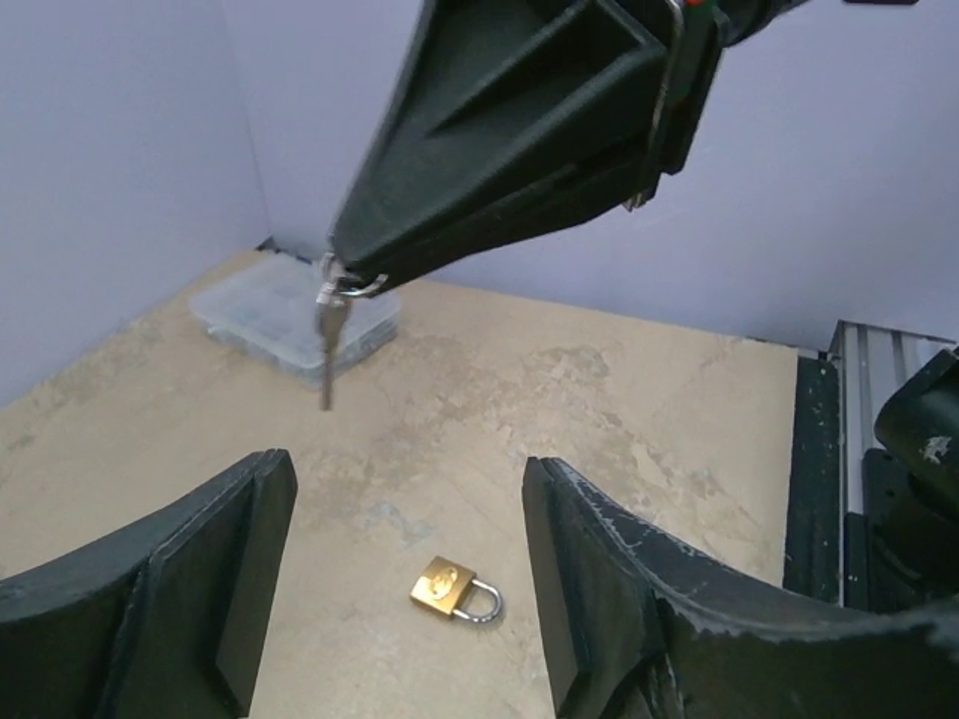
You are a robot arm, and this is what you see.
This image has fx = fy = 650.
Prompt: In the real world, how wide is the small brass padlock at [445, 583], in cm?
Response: 3.3

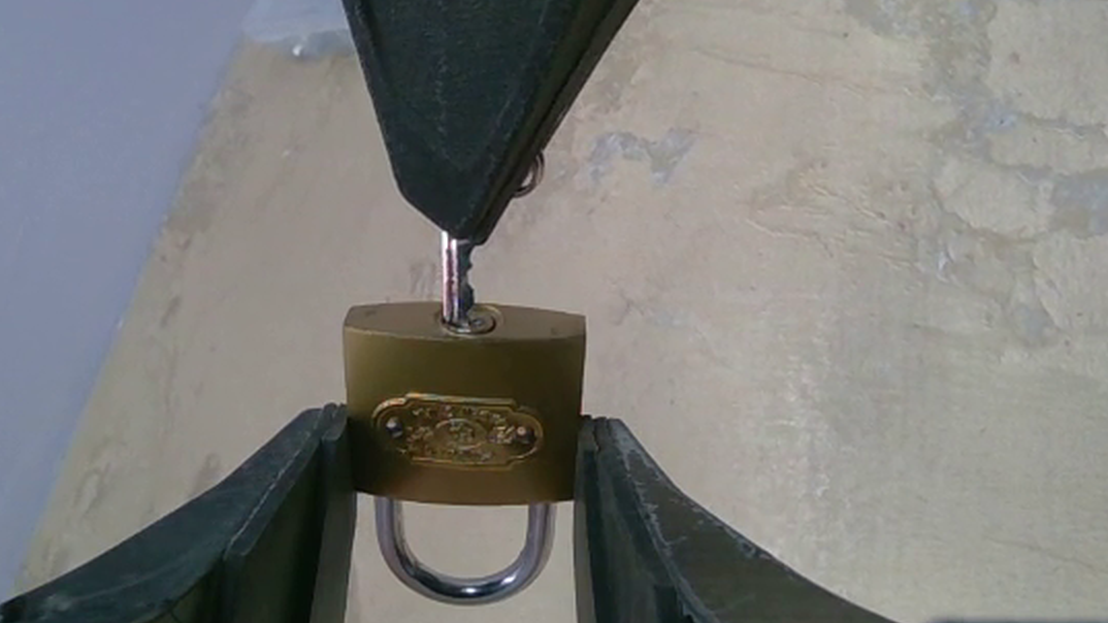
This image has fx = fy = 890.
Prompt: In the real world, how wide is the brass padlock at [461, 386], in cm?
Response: 3.5

